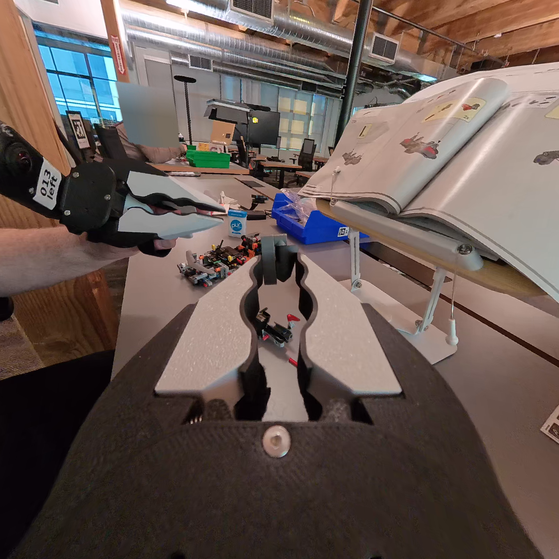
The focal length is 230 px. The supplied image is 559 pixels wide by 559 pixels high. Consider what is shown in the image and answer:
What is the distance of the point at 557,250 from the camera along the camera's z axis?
194 mm

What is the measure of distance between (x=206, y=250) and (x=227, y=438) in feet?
1.903

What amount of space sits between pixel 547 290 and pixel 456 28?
7.557 meters

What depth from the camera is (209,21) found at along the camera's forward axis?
4.898 m

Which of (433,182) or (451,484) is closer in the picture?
(451,484)

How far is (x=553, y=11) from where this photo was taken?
142.79 inches

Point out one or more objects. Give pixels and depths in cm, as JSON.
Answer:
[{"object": "white stand", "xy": [423, 335], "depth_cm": 37.7}, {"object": "partly built model", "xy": [217, 263], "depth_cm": 47.8}, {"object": "blue bin", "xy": [309, 226], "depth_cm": 63.7}, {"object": "grey table", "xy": [157, 302], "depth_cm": 39.5}, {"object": "small white pack", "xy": [237, 222], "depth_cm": 65.8}, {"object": "open instruction booklet", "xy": [438, 157], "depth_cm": 27.6}]

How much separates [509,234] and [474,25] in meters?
7.345

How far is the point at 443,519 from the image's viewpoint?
40 mm

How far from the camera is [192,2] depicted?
332.5cm

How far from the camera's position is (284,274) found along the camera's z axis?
144mm

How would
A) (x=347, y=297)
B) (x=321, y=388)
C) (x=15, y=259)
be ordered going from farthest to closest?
1. (x=15, y=259)
2. (x=347, y=297)
3. (x=321, y=388)

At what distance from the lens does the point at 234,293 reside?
9.9cm

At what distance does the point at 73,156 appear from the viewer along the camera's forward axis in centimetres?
150.5

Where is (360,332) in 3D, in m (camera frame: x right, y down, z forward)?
(0.028, 0.018, 0.081)

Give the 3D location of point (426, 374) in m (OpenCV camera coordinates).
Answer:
(0.043, 0.027, 0.068)

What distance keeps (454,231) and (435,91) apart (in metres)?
0.338

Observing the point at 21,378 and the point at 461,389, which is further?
the point at 21,378
